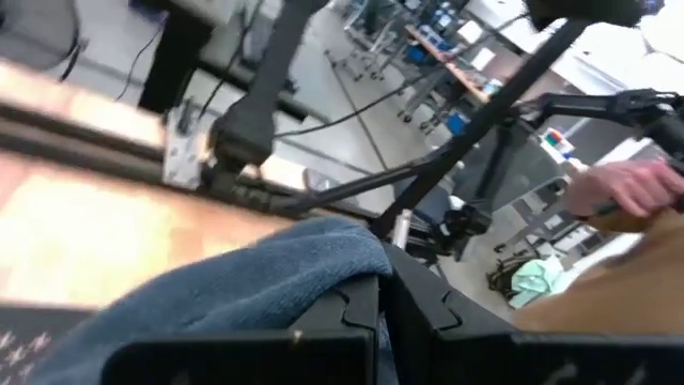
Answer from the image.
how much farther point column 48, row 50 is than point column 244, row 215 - 90 centimetres.
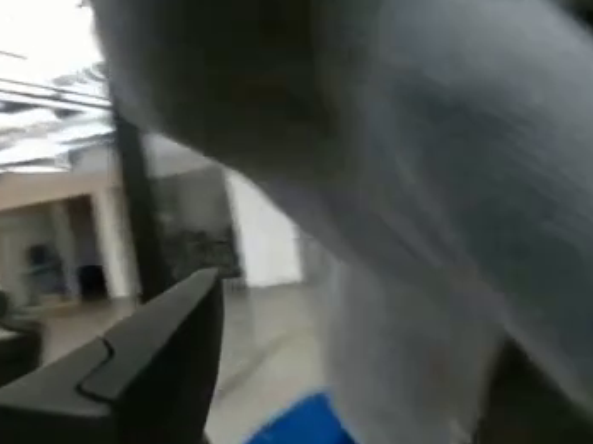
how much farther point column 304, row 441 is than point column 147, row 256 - 182 centimetres.
